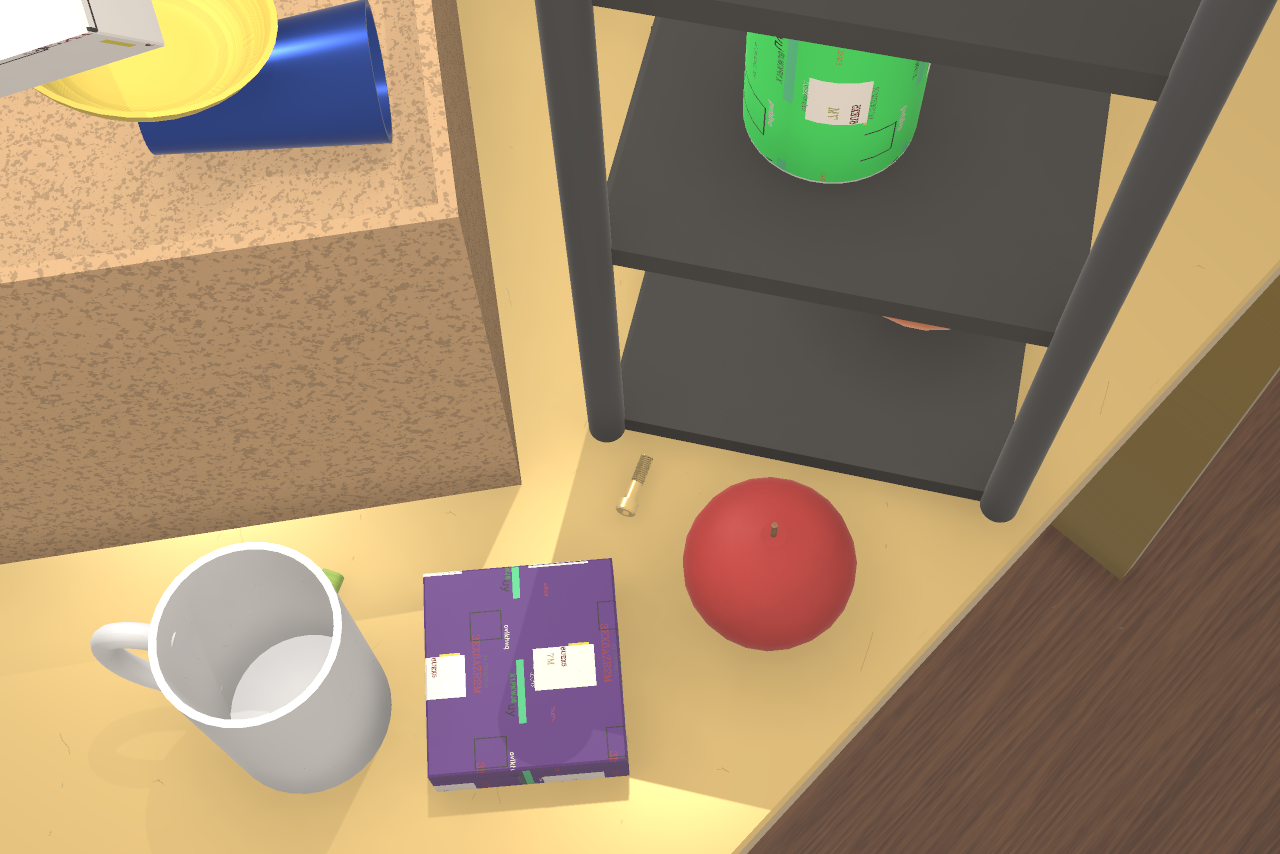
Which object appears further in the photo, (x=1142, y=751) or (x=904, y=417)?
(x=1142, y=751)

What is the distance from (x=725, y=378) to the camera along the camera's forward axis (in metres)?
0.715

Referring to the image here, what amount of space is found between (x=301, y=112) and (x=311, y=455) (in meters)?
0.183

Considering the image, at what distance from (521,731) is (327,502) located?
141mm

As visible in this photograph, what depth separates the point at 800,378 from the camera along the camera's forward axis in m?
0.714

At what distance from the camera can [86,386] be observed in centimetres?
56.8

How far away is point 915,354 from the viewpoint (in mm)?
718

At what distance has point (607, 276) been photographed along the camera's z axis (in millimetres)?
587

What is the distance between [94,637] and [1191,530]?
4.272ft

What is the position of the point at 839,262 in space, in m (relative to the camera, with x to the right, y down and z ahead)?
(0.073, -0.060, 0.572)

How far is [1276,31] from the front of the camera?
80.5 centimetres

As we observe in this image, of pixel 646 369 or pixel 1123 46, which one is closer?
pixel 1123 46

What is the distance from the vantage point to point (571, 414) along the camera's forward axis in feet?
2.366

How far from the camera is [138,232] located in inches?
30.16

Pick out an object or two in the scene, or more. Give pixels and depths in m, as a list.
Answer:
- bolt (634,488): 0.696 m
- mug (257,662): 0.670 m

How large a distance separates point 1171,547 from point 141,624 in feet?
4.190

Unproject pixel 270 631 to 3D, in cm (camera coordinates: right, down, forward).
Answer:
(-15.5, 8.6, 65.9)

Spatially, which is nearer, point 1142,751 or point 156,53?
point 156,53
